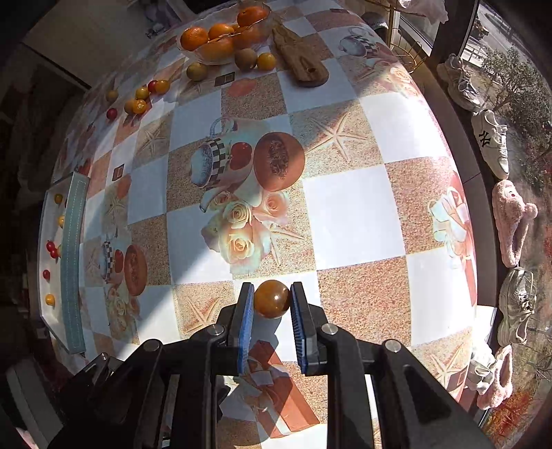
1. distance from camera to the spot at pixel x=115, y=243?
201 mm
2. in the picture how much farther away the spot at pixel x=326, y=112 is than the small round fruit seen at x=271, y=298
41 mm
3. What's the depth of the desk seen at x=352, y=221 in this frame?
138 mm
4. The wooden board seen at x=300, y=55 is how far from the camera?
160 mm
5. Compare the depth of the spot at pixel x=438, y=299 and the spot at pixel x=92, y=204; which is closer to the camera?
the spot at pixel x=438, y=299
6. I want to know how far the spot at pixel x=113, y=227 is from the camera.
206 mm
